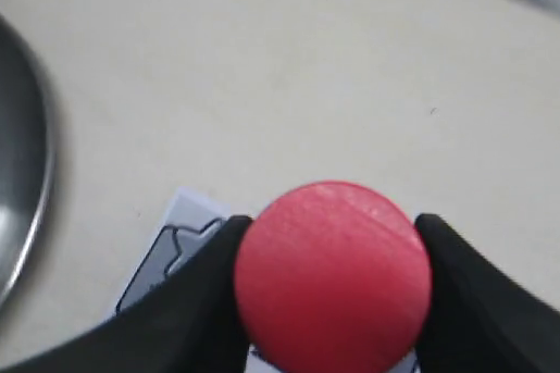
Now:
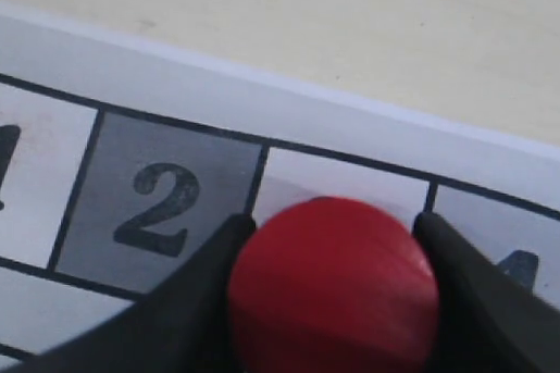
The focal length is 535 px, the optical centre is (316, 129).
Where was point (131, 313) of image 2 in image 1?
on the gripper
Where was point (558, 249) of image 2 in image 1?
out of view
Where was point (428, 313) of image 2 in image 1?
on the gripper
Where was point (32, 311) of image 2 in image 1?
out of view
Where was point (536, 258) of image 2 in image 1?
out of view
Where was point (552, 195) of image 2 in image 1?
out of view
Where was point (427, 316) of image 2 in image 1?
on the gripper
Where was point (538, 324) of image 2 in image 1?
on the gripper
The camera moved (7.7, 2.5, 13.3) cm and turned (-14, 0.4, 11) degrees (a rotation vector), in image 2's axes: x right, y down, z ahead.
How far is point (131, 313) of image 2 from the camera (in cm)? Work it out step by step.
Match in image 1: it moves with the camera, so can't triangulate
Estimated depth ≈ 7.5 cm
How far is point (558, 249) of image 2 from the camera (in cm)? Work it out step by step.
Match in image 1: out of view, so can't triangulate
Estimated depth ≈ 13.6 cm
